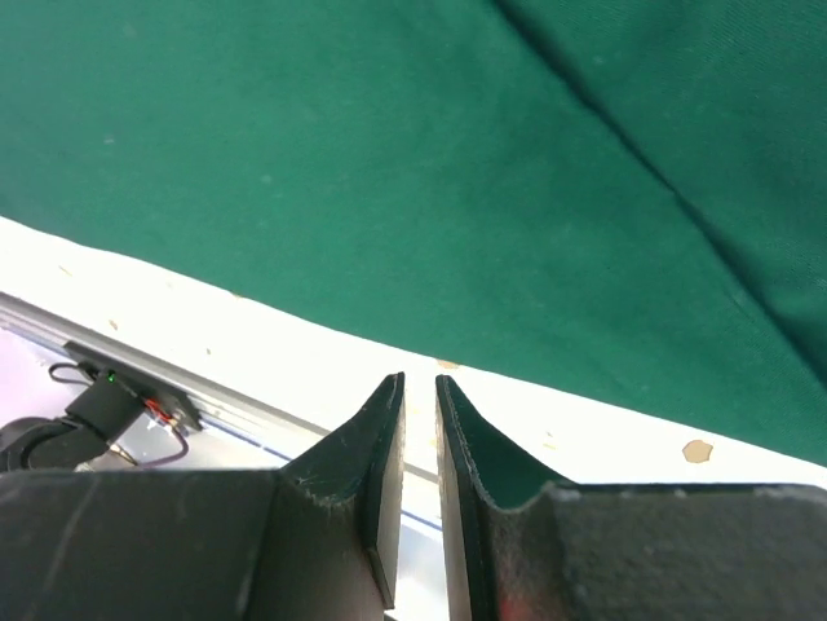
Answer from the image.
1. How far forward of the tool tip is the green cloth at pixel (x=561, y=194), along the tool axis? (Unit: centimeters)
6.0 centimeters.
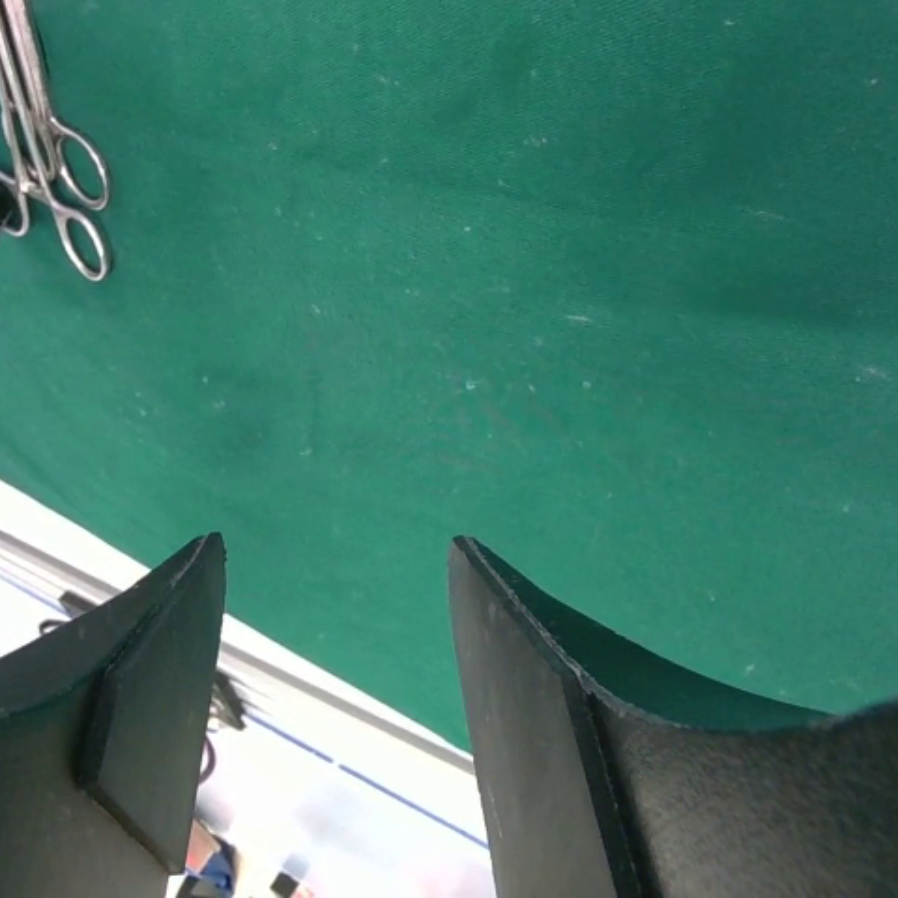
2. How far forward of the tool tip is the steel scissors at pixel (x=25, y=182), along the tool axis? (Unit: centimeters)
17.5 centimeters.
